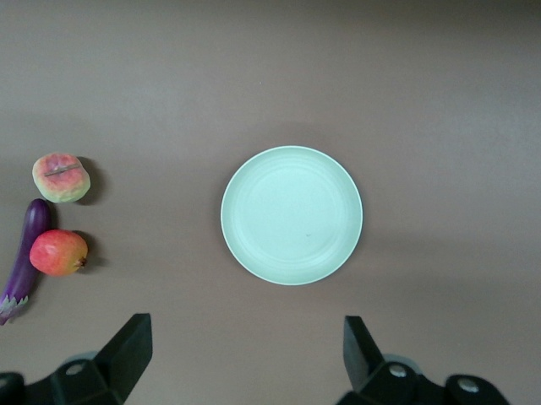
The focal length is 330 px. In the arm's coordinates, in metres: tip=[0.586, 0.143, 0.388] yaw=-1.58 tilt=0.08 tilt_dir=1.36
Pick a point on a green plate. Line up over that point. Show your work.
Green plate: at (292, 216)
Spot straight below the gripper: (281, 216)
Gap right in the picture ~ 0.018 m
Gap up in the picture ~ 0.000 m
Picture right, in the arm's axes = (cos(yaw), sin(yaw)) = (cos(-1.58), sin(-1.58)) = (-0.009, -1.000)
Picture up, in the arm's axes = (-sin(yaw), cos(yaw)) = (1.000, -0.009)
Move = gap right * picture right + gap up * picture up = 0.018 * (-0.009, -1.000) + 0.000 * (1.000, -0.009) = (0.000, -0.018) m
New position = tip + move = (0.586, 0.143) + (0.000, -0.018) = (0.586, 0.125) m
Distance to move = sqrt(0.000**2 + (-0.018)**2) = 0.018 m
Lined up before the move (within 0.02 m)? 0.018 < 0.02, so yes
